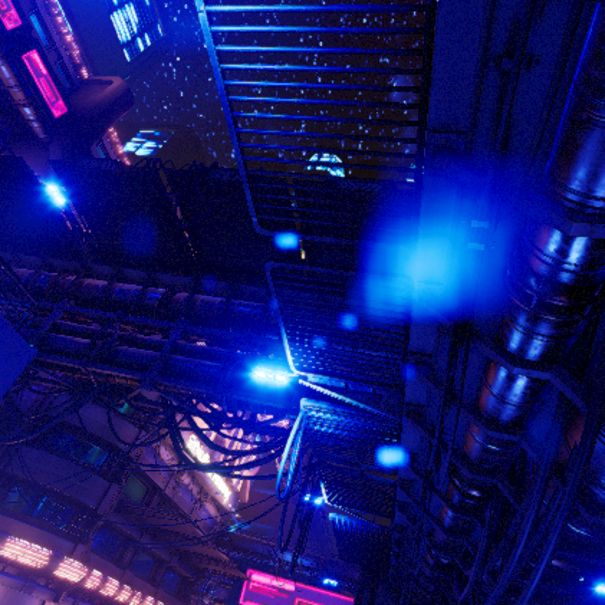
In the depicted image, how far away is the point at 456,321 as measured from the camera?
210 inches

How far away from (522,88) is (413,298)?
110 inches

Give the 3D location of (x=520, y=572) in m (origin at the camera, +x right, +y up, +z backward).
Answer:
(3.91, -4.84, -7.66)

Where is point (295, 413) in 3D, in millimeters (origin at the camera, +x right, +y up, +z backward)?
(-182, -3313, -13468)

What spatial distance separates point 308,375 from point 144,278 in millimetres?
12181

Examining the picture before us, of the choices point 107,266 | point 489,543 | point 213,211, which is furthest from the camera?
point 107,266

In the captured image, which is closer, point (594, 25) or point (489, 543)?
point (594, 25)

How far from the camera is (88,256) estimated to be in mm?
19331

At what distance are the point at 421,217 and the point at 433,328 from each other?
189 cm

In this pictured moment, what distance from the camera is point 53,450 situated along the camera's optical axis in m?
22.9

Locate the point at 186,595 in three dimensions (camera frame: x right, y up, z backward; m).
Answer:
(-8.60, -21.89, -33.42)

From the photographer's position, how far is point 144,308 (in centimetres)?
1782

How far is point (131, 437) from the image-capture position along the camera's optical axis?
81.7ft

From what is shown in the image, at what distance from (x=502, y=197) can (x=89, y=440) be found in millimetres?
24848

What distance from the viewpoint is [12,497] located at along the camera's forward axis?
2160cm

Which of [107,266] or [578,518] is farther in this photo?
[107,266]

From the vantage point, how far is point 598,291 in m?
4.03

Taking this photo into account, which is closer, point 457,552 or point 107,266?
point 457,552

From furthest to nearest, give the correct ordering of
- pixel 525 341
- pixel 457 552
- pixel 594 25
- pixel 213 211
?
pixel 213 211 > pixel 457 552 > pixel 525 341 > pixel 594 25

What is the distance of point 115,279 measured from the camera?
1876 centimetres

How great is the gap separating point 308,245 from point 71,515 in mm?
18102

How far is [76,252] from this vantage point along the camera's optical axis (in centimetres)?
1965

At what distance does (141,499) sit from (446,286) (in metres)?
27.5
